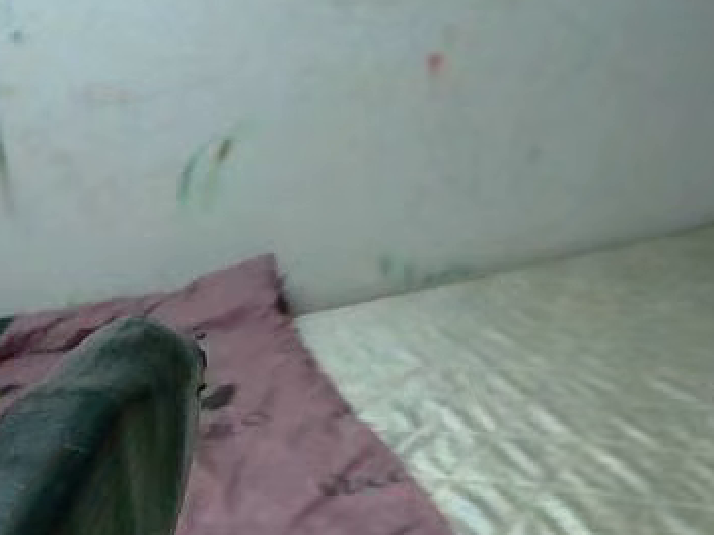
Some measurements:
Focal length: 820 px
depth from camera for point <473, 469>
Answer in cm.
77.9cm.

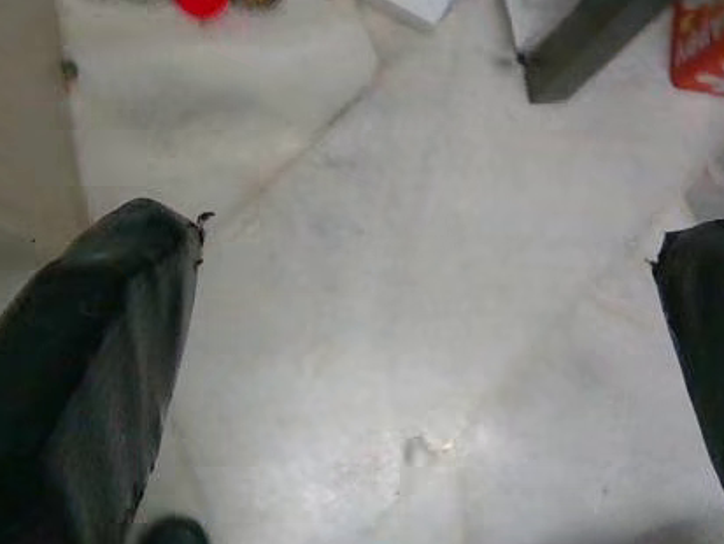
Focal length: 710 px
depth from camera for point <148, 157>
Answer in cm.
64.3cm.

